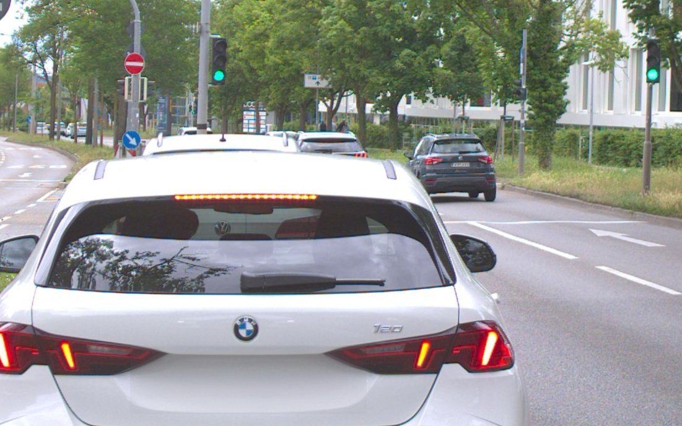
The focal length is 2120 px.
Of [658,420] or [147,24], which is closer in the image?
[658,420]

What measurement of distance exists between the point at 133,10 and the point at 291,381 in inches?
2328

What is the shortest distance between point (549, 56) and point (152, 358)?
5950 cm

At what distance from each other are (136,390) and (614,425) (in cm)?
583

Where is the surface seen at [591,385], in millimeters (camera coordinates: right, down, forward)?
(1611, 1099, 13712)

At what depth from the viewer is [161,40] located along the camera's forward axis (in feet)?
209

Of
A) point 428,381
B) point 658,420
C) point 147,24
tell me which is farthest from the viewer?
point 147,24

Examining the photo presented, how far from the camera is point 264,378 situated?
20.6 ft

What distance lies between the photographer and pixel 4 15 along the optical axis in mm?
22046

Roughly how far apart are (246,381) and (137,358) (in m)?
0.32

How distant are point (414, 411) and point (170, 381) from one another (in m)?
0.73

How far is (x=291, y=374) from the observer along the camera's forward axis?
6.22 meters

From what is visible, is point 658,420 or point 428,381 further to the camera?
point 658,420

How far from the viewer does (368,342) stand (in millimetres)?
6195

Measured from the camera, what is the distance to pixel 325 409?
628 cm

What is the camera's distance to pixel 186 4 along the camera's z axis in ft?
218

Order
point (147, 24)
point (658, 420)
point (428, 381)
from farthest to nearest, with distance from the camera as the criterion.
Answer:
1. point (147, 24)
2. point (658, 420)
3. point (428, 381)

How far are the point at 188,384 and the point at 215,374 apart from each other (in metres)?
0.11

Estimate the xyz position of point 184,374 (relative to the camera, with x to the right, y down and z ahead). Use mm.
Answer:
(-455, 468, 6178)

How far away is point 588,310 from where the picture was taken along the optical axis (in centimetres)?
1931

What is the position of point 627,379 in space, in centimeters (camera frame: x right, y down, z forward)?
(186, 108, 1387)

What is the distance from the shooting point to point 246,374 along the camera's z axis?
6.19 meters
